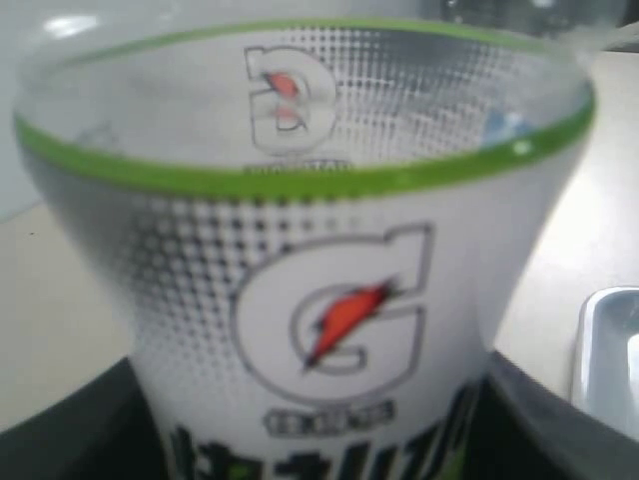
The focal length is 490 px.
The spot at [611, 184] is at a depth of 320 mm.
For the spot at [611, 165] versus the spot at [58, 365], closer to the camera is the spot at [58, 365].
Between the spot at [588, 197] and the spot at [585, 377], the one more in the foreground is the spot at [585, 377].
